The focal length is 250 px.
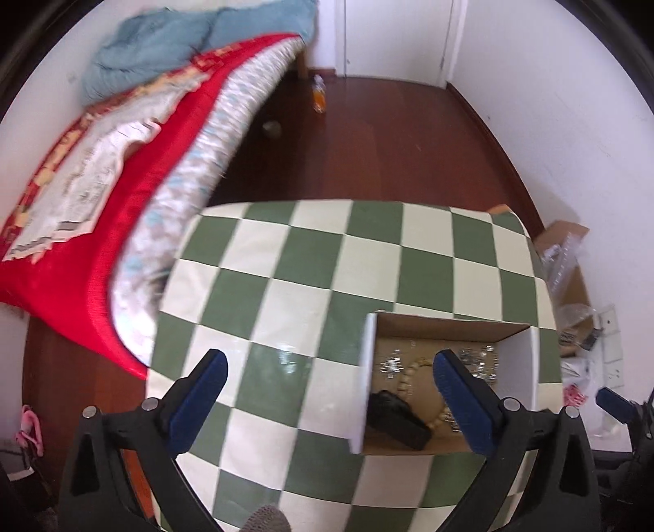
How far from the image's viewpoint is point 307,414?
234 millimetres

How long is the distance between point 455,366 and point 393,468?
0.662ft

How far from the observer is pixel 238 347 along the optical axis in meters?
0.266

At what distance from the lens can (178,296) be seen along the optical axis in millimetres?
294

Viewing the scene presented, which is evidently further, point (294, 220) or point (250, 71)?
point (250, 71)

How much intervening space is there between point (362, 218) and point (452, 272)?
0.470 feet

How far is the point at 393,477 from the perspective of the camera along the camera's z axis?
7.81 inches

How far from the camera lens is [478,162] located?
3.539 ft

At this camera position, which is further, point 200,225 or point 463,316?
point 200,225

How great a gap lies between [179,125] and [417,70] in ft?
6.555

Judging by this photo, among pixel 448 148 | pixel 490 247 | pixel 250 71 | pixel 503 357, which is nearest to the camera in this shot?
pixel 503 357

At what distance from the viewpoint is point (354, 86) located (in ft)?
4.799

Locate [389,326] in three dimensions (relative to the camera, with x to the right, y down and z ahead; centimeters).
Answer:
(5.8, 4.7, 23.5)

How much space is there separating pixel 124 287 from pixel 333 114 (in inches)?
55.31

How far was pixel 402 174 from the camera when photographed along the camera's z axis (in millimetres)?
1008

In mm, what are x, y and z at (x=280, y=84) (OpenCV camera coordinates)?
(-380, -1503, 1514)

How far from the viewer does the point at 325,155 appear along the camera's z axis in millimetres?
1068
